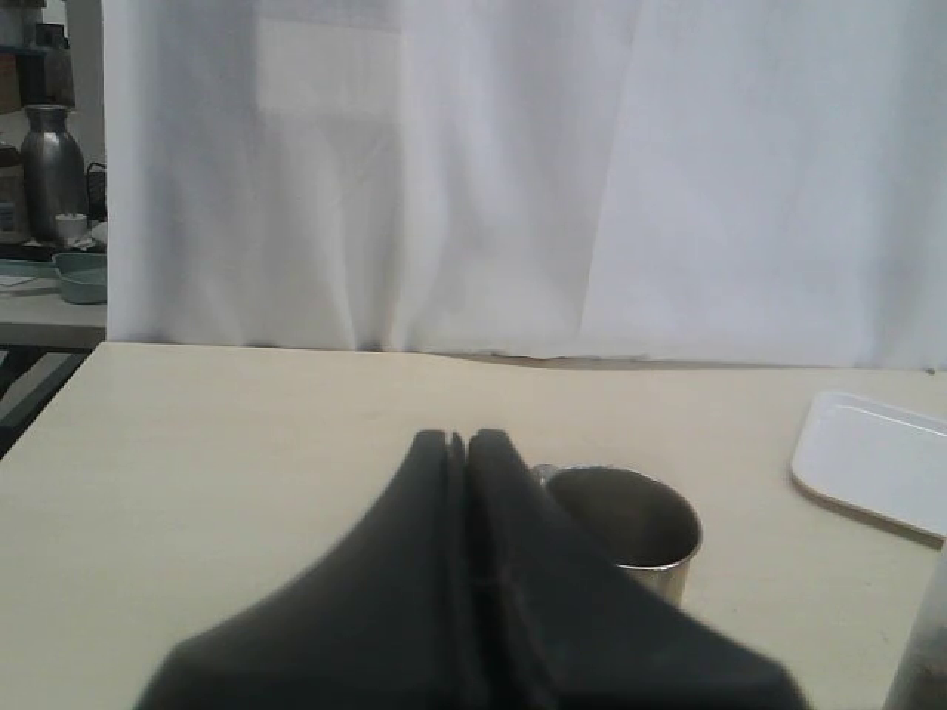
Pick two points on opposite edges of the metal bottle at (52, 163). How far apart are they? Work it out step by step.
Physical size ≈ 14.2 cm
Edge pixels: (47, 105), (58, 214)
Apparent size = √((58 - 47)² + (214 - 105)²) = 110 px
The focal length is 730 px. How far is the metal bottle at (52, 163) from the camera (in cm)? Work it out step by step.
Distance from the camera = focal length · physical size / apparent size = 730 · 14.2 / 110 = 94.2 cm
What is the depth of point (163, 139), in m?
0.61
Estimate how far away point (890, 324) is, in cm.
75.2
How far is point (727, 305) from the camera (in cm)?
71.7
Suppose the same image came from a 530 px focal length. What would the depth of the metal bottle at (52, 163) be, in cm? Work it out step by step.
Distance from the camera = focal length · physical size / apparent size = 530 · 14.2 / 110 = 68.4 cm
